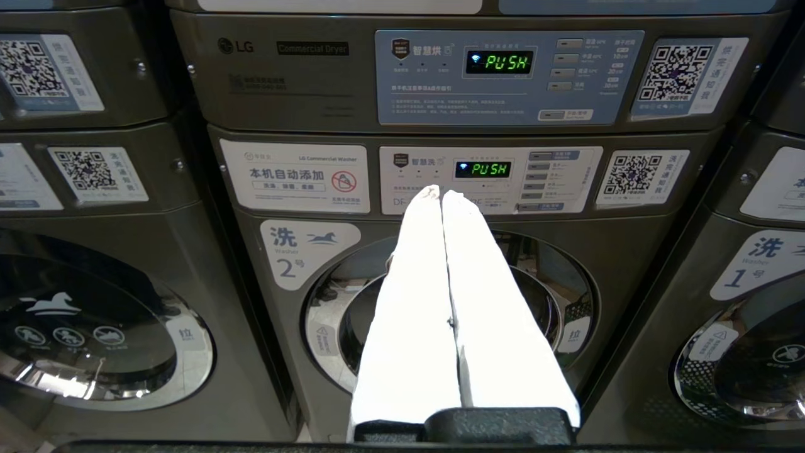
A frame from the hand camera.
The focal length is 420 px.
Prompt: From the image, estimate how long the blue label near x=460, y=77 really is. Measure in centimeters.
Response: A ruler laid along the blue label near x=460, y=77 would read about 27.8 cm.

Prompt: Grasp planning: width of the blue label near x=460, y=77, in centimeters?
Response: The span of the blue label near x=460, y=77 from edge to edge is 10.2 cm.

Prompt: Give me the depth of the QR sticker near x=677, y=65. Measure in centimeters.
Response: The QR sticker near x=677, y=65 lies at roughly 45.5 cm from the camera.

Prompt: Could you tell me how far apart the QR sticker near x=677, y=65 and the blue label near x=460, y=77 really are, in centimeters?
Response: The actual distance between the QR sticker near x=677, y=65 and the blue label near x=460, y=77 is close to 24.1 cm.

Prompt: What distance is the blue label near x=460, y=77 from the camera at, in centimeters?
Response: The blue label near x=460, y=77 lies at roughly 45.2 cm from the camera.

